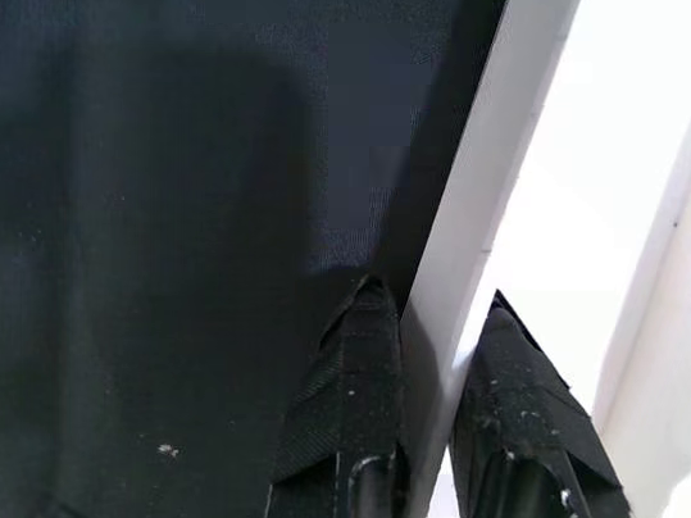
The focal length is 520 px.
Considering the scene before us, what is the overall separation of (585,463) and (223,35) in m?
0.093

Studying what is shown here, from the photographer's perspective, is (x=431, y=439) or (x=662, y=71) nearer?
(x=431, y=439)

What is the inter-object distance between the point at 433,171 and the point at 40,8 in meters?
0.080

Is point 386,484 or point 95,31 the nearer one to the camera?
point 386,484

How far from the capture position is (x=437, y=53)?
10.3 cm

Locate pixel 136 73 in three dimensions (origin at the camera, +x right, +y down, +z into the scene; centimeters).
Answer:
(-4.0, -3.5, 10.0)

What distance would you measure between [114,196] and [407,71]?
0.207ft

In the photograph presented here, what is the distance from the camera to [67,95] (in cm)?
10.0

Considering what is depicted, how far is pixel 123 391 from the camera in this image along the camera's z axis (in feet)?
0.367

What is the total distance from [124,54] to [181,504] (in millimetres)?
95

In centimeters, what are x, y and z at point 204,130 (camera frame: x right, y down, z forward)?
(-2.7, -2.5, 10.2)

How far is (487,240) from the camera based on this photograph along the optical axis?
7.0cm

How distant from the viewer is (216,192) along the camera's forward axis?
0.342ft

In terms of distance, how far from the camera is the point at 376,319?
80mm

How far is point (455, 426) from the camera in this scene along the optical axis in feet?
0.240

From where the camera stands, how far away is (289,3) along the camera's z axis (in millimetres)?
99

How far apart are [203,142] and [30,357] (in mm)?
56

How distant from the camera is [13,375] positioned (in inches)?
4.32

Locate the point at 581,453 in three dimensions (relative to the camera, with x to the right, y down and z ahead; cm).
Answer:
(2.8, 2.3, 6.1)

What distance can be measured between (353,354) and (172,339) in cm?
5.3

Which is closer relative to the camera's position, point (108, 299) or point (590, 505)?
point (590, 505)
